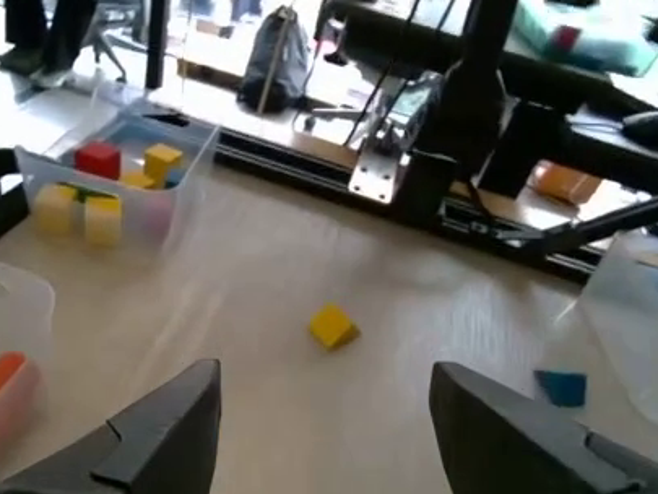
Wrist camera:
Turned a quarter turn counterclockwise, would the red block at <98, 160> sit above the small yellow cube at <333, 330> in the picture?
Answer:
no
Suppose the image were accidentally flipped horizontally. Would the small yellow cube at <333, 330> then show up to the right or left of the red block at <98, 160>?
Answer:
left
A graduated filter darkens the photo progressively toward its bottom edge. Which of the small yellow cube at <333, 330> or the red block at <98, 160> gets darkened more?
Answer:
the small yellow cube
